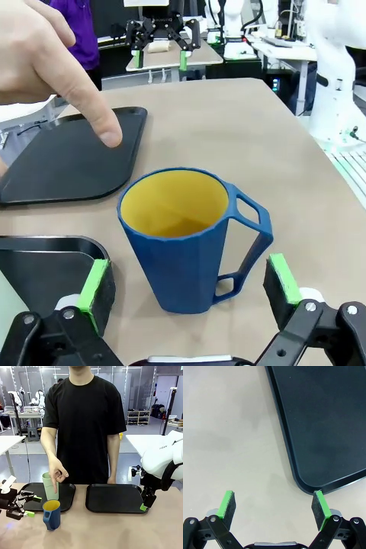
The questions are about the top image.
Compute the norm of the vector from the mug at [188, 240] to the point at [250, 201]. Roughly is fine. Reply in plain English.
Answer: They're about 0.06 m apart.
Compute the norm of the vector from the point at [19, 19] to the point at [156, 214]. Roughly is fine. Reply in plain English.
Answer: They're about 0.18 m apart.
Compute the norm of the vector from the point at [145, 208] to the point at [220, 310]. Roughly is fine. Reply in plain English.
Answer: They're about 0.12 m apart.
